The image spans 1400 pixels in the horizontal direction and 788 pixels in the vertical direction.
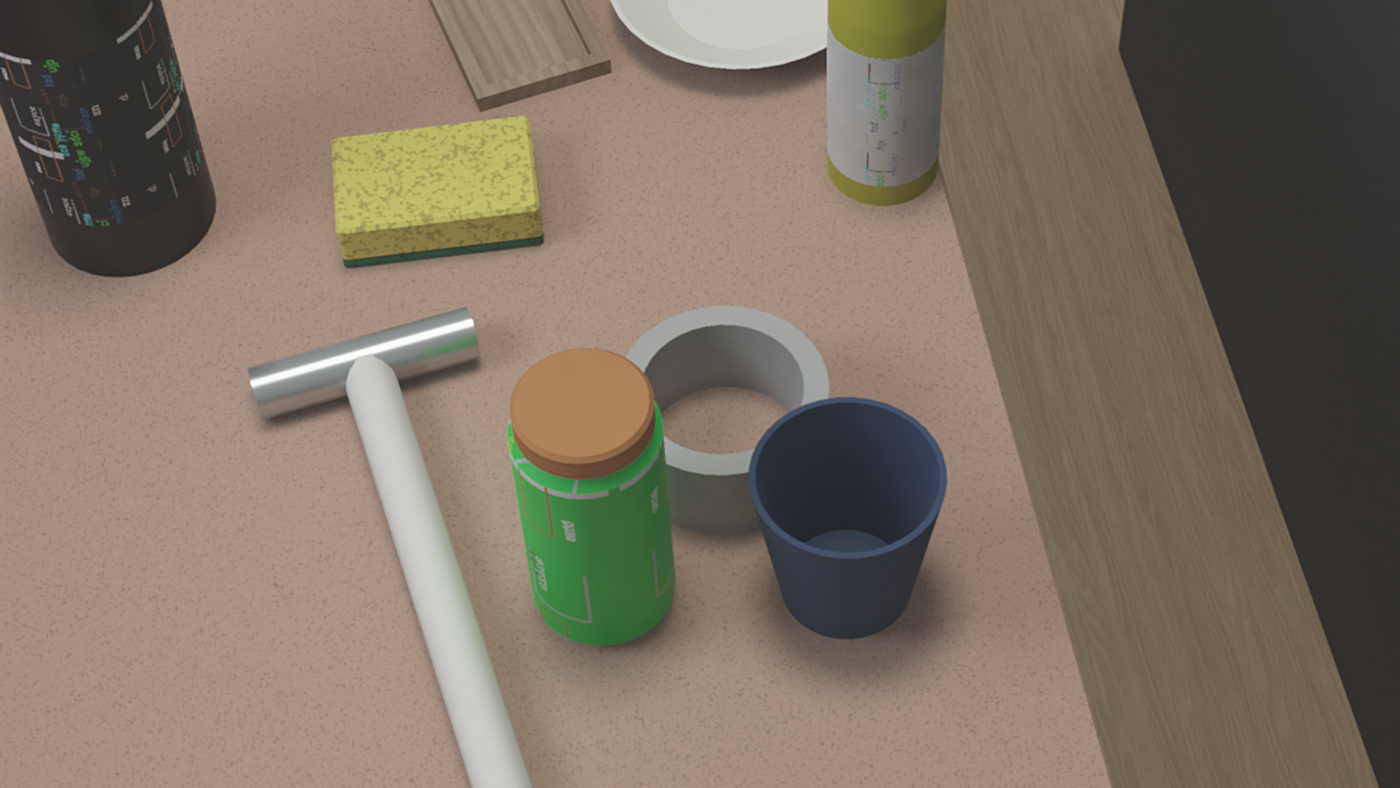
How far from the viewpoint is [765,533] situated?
110.1 cm

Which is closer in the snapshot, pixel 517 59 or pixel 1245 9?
pixel 517 59

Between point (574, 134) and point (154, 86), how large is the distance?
9.16 inches

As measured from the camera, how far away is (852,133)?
127.0 cm

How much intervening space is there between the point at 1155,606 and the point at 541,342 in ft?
2.831

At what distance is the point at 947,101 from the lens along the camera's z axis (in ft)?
7.610

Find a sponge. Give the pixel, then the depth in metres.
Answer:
(436,192), 1.283 metres

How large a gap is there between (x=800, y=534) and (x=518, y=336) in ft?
0.623

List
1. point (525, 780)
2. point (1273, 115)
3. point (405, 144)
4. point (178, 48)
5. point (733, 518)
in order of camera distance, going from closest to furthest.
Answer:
point (525, 780), point (733, 518), point (405, 144), point (178, 48), point (1273, 115)

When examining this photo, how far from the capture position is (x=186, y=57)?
1391 millimetres

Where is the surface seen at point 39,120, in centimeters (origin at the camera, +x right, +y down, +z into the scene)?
(-31.4, -13.0, 120.7)

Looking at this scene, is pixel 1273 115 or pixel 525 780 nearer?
pixel 525 780

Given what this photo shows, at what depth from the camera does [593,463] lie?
1.038m

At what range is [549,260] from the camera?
1292 millimetres

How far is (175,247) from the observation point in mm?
1294

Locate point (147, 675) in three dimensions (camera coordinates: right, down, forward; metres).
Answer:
(-0.250, 0.127, 1.150)

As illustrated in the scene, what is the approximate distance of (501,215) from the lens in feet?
4.182

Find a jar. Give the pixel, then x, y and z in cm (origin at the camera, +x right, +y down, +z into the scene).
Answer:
[592,495], at (-4.4, 4.2, 105.1)

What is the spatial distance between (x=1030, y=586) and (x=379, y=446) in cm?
31.0
